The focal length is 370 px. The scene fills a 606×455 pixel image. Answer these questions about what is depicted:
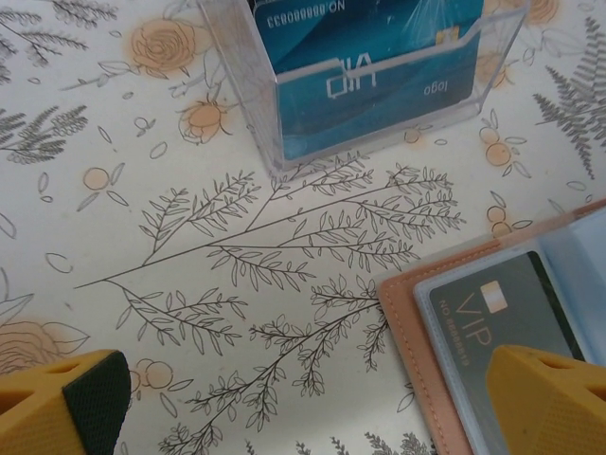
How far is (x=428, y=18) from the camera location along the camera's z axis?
0.135m

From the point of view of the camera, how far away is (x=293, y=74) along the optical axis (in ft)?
0.378

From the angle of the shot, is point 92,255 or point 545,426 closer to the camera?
point 545,426

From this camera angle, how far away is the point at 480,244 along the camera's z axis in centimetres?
16.1

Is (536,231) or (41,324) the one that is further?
(536,231)

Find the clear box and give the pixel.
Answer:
[379, 105]

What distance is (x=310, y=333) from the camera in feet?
0.466

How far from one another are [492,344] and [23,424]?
0.145 metres

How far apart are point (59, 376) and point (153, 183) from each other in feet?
0.280

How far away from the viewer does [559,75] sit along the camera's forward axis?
18.8 cm

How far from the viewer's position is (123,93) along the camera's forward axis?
0.501ft

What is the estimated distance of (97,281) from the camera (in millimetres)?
135

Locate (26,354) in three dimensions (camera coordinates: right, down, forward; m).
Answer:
(-0.094, 0.043, 0.127)

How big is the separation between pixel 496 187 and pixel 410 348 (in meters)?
0.084

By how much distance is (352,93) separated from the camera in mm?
138

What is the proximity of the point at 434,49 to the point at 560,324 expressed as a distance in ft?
0.390

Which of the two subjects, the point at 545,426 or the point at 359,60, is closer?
the point at 545,426

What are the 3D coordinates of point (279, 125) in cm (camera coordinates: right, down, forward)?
(-0.7, -3.6, 13.2)
